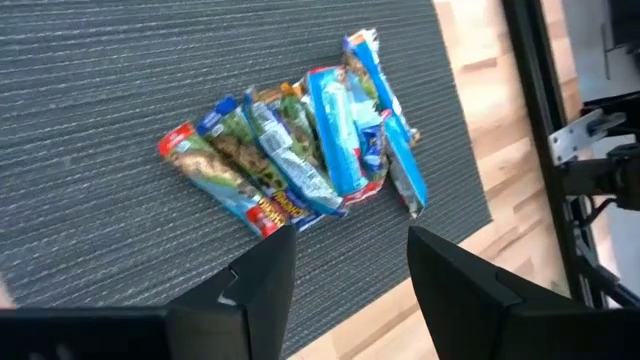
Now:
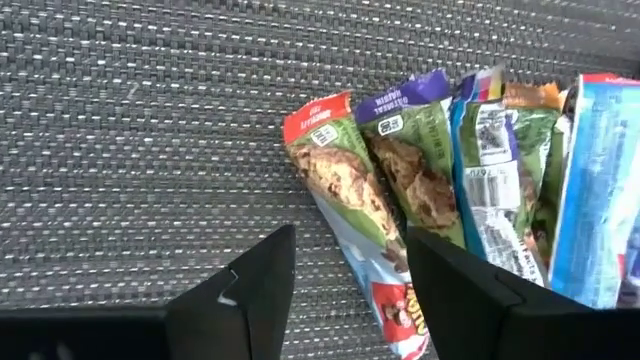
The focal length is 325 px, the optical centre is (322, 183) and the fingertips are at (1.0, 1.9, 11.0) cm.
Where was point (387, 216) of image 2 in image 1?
[233, 172]
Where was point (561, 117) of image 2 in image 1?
[304, 95]
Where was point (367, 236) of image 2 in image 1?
[225, 185]
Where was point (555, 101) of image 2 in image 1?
[291, 90]
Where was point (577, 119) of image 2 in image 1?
[311, 93]
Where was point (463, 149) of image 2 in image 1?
[254, 127]
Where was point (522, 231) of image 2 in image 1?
[302, 155]
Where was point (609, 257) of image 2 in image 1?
[349, 152]
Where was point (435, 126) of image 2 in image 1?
[238, 122]
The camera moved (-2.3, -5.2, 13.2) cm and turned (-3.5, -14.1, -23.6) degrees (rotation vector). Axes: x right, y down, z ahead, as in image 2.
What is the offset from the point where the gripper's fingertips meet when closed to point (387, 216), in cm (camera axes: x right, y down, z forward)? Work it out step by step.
In image 1: (233, 172)
Lens distortion: small
Without the rotation = (233, 172) rotated by (3.5, 14.1, 23.6) degrees = (328, 135)
Shift in y = 135 - 216 = -81 px
Pixels from centre = 135 - 183 = -48 px
Depth = (focal length * move down - pixels from centre * move ahead) / shift = (325 * (-5.2) - (-48) * 13.2) / (-81) = (-1690 - (-633.6)) / (-81) = -1056.4 / (-81) = 13.0 cm
Right of the camera = (x - centre x) * depth / focal length = (387 - 322) * 13.0 / 325 = 2.6 cm
Down from the camera = (y - centre y) * depth / focal length = (216 - 183) * 13.0 / 325 = 1.3 cm
From the fingertips = (right, down, depth) - fingertips = (2.6, 1.3, 13.0) - (1.0, 1.9, 11.0) = (1.6, -0.6, 2.0) cm
Between the fingers? no
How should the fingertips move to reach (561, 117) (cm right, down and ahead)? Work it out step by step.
In image 1: (304, 95)
Lens distortion: small
Without the rotation = (304, 95) rotated by (3.5, 14.1, 23.6) degrees = (426, 88)
Shift in x = 426 - 561 = -135 px
Pixels from centre = 426 - 322 = 104 px
Depth = (focal length * move right - pixels from centre * move ahead) / shift = (325 * (-2.3) - 104 * 13.2) / (-135) = (-747.5 - 1372.8) / (-135) = -2120.3 / (-135) = 15.7 cm
Right of the camera ~ 11.7 cm
Down from the camera ~ -3.2 cm
From the fingertips = (right, down, depth) - fingertips = (11.7, -3.2, 15.7) - (1.0, 1.9, 11.0) = (10.7, -5.1, 4.7) cm
Between the fingers? no
